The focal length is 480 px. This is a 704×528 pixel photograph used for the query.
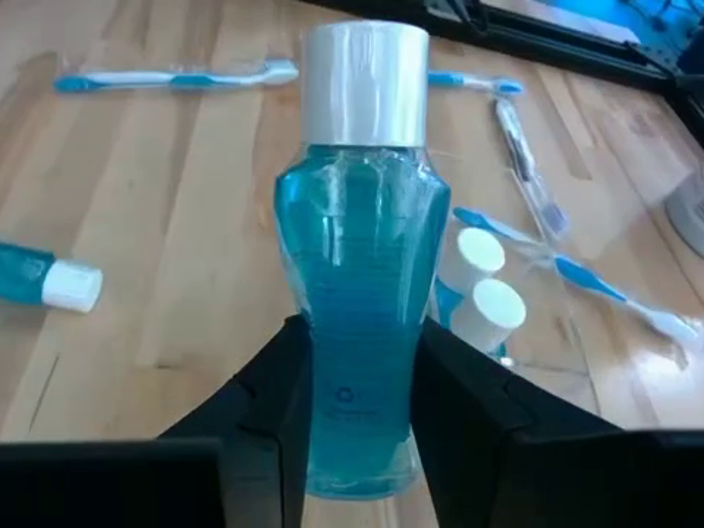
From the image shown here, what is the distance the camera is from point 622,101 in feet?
1.86

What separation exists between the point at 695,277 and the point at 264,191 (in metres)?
0.35

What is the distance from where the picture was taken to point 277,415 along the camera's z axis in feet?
0.21

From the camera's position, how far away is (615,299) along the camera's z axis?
0.35m

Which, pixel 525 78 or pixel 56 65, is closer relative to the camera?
pixel 56 65

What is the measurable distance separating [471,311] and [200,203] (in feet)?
0.61

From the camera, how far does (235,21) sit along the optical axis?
0.43 m

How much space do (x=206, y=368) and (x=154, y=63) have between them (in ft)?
0.85

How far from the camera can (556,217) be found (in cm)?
36.5

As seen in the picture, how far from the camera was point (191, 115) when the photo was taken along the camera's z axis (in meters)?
0.34

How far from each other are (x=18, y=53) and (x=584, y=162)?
48.3 centimetres

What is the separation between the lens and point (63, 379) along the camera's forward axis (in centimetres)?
21.1

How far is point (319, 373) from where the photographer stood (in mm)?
92

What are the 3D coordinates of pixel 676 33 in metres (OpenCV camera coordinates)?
(2.295, -1.637, 3.494)

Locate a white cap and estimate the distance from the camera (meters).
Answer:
(365, 85), 0.076 meters

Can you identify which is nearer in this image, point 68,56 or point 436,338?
point 436,338

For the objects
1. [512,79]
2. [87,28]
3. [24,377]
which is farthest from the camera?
[512,79]

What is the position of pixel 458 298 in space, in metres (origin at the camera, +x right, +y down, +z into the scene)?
(0.045, 0.015, 0.206)
